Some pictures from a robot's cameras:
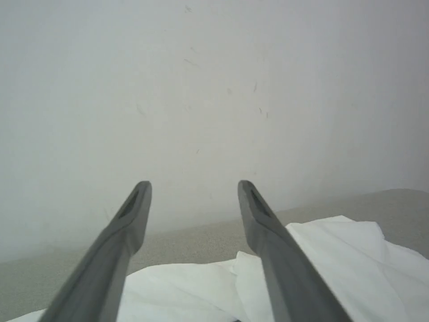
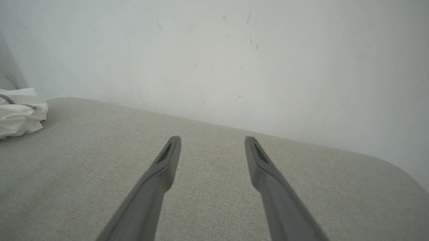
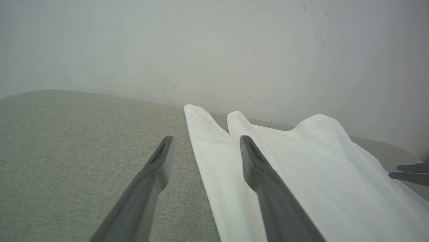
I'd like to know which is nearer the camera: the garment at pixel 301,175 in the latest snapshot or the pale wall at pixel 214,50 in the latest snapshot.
The garment

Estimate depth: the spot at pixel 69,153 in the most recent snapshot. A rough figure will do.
21 cm

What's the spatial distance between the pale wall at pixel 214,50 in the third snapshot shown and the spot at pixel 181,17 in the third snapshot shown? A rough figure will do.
12 cm

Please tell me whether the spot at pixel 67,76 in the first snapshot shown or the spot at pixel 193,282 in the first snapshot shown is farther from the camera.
The spot at pixel 67,76 in the first snapshot shown

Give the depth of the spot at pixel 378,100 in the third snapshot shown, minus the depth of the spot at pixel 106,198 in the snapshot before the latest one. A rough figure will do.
32 cm

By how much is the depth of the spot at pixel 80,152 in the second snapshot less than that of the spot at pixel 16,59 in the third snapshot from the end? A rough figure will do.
8 cm

